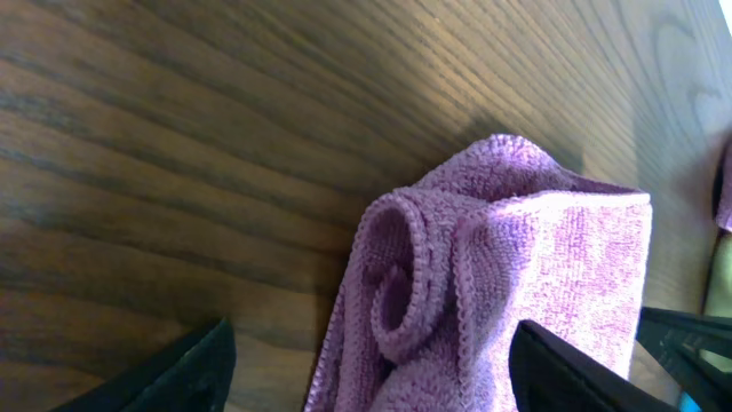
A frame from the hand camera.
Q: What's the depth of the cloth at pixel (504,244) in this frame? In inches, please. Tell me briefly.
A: Looks like 4.3in.
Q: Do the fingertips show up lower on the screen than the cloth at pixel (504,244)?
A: Yes.
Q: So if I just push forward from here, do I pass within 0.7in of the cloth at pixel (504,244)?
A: No
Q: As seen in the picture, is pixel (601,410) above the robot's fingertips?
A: No.
